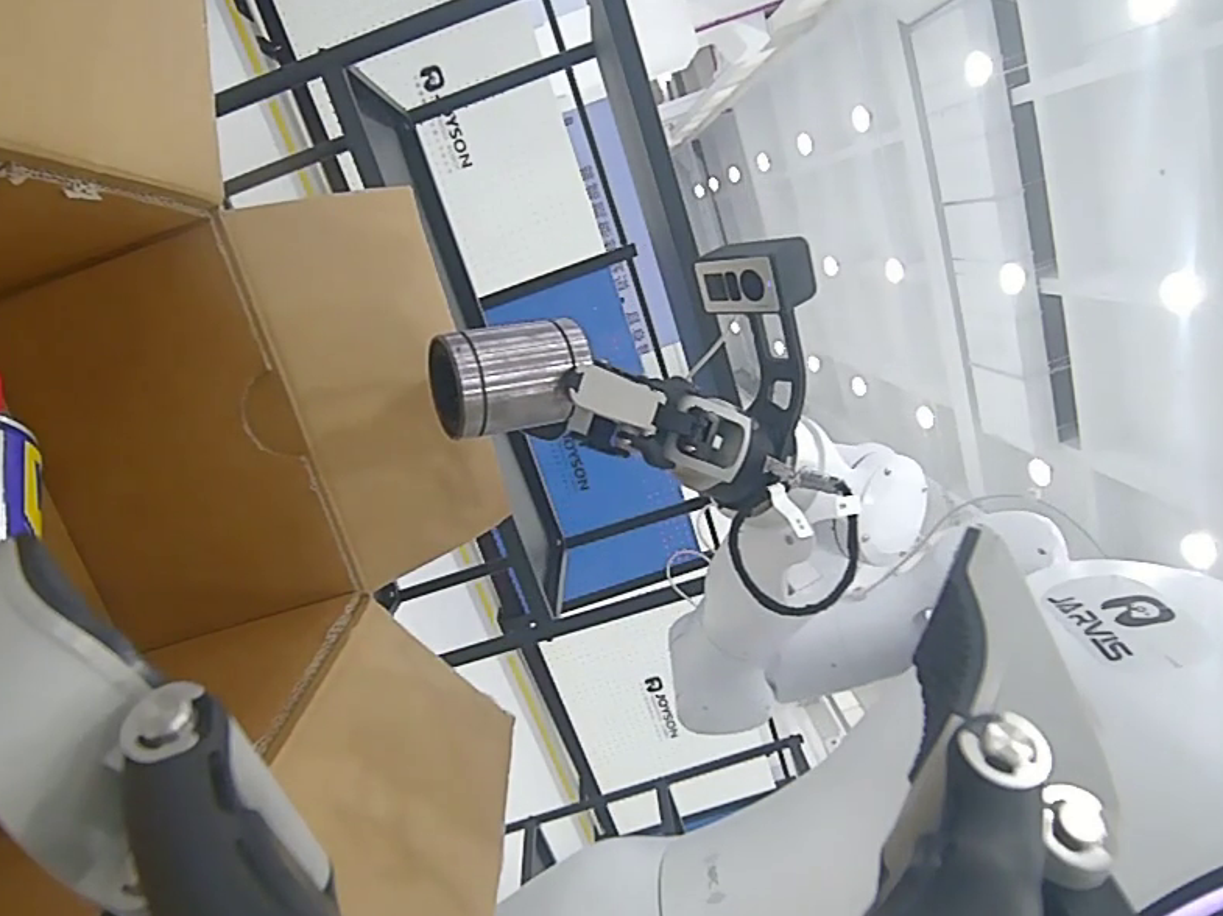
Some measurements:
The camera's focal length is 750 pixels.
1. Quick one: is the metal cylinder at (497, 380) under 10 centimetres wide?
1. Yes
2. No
1
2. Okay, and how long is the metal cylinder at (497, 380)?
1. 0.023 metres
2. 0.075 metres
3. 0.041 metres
2
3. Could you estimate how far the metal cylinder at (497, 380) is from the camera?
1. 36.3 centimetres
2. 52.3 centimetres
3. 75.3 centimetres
1
